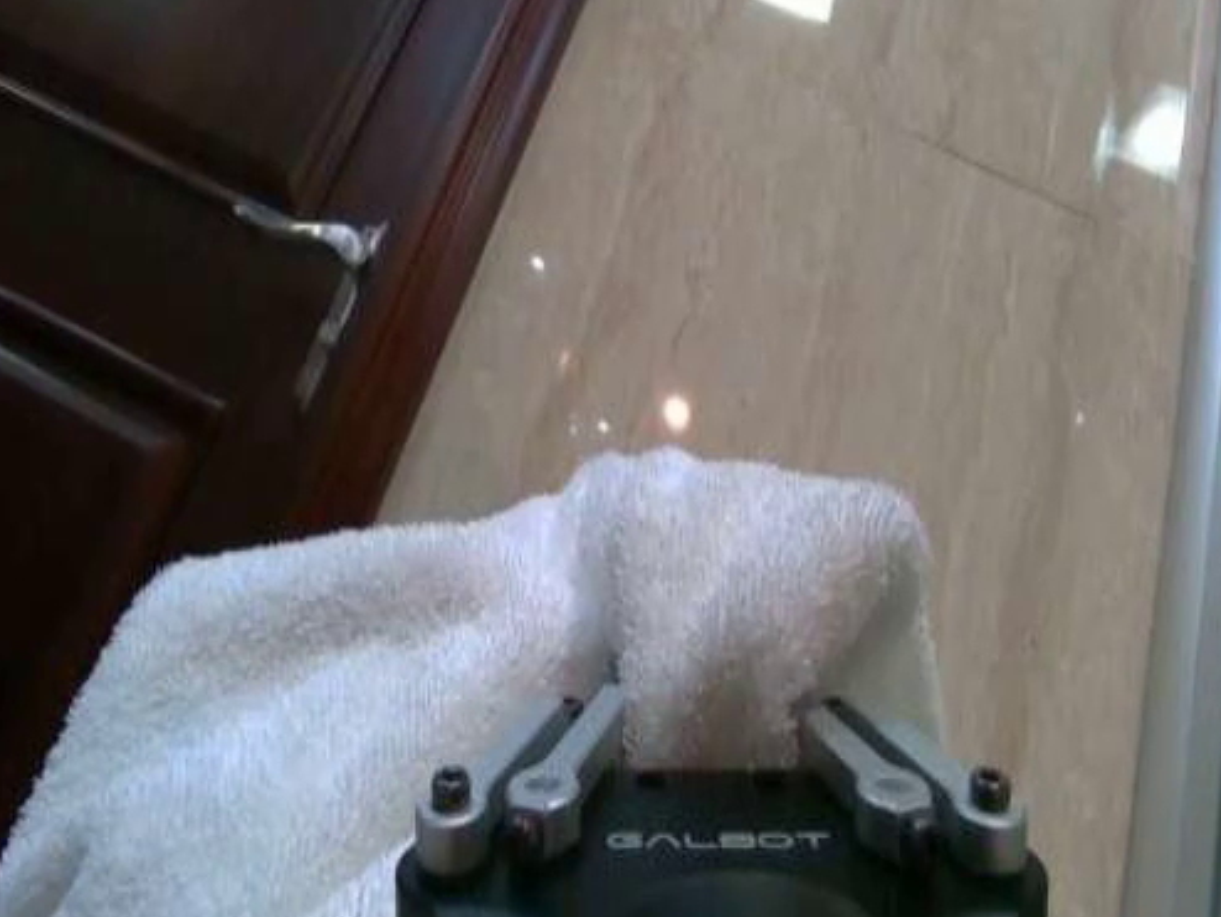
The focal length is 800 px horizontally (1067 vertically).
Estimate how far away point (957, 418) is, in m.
0.585
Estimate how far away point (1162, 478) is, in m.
0.580
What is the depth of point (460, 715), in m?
0.183
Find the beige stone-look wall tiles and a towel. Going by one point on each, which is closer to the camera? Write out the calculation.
Beige stone-look wall tiles: at (891, 255), depth ~ 62.1 cm
Towel: at (473, 653), depth ~ 19.1 cm
Comparison: 19.1 < 62.1
Closer: towel
